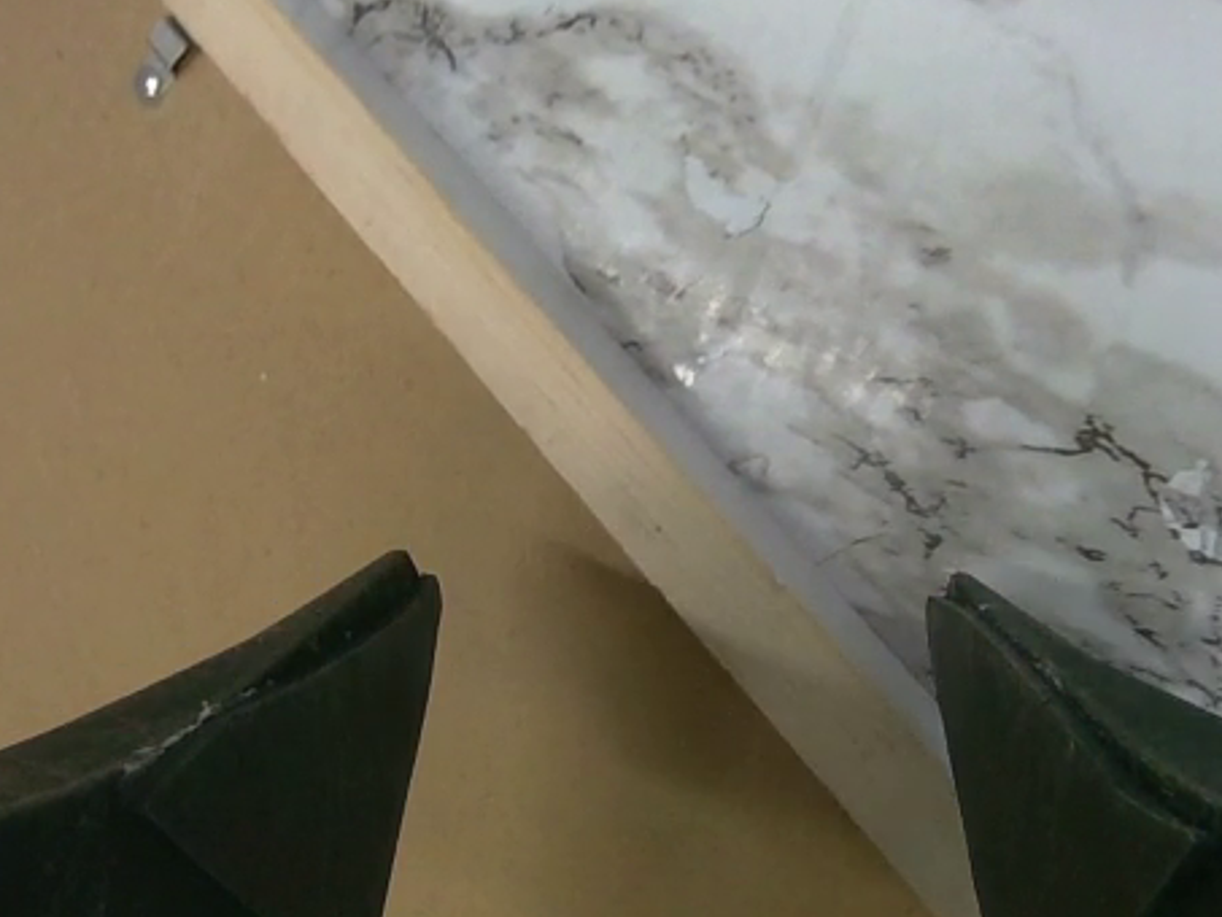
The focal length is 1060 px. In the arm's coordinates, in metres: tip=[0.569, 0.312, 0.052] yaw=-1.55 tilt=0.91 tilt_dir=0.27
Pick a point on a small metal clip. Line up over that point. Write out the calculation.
Small metal clip: at (165, 47)
Spot straight below the gripper: (713, 586)
Error right in the image ≈ -0.111 m
Error up in the image ≈ 0.101 m
Image right, in the arm's axes = (cos(yaw), sin(yaw)) = (cos(-1.55), sin(-1.55)) = (0.021, -1.000)
Image up, in the arm's axes = (-sin(yaw), cos(yaw)) = (1.000, 0.021)
Move = error right · image right + error up · image up = -0.111 · (0.021, -1.000) + 0.101 · (1.000, 0.021) = (0.099, 0.113) m
Target = tip + move = (0.569, 0.312) + (0.099, 0.113) = (0.668, 0.425) m
Distance to move = √(0.099² + 0.113²) = 0.150 m
Already lined up (within 0.02 m)? 0.150 ≥ 0.02, so no
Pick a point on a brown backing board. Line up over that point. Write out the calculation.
Brown backing board: at (149, 405)
Spot straight below the gripper: (713, 586)
Error right in the image ≈ -0.118 m
Error up in the image ≈ 0.032 m
Image right, in the arm's axes = (cos(yaw), sin(yaw)) = (cos(-1.55), sin(-1.55)) = (0.021, -1.000)
Image up, in the arm's axes = (-sin(yaw), cos(yaw)) = (1.000, 0.021)
Move = error right · image right + error up · image up = -0.118 · (0.021, -1.000) + 0.032 · (1.000, 0.021) = (0.030, 0.119) m
Target = tip + move = (0.569, 0.312) + (0.030, 0.119) = (0.599, 0.431) m
Distance to move = √(0.030² + 0.119²) = 0.123 m
Already lined up (within 0.02 m)? 0.123 ≥ 0.02, so no
